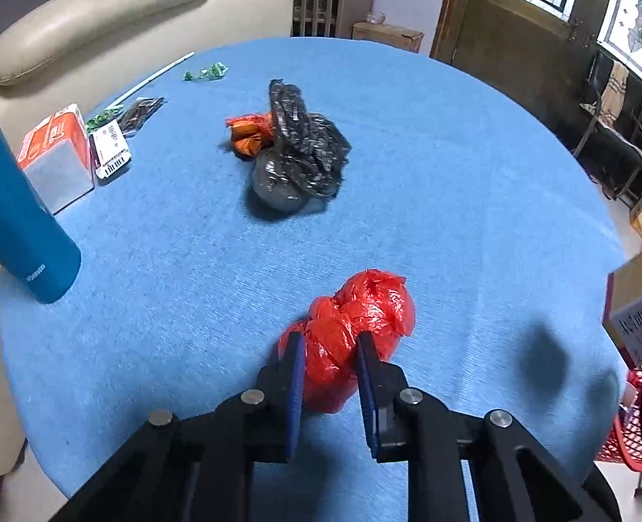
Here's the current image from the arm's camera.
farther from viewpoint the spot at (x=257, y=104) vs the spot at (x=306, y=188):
the spot at (x=257, y=104)
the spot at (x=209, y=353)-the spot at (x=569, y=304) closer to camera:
the spot at (x=209, y=353)
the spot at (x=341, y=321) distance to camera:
0.126 m
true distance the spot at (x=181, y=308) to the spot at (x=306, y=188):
0.122 m
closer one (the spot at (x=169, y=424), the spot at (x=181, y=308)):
the spot at (x=169, y=424)
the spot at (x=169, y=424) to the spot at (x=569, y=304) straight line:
0.300 m
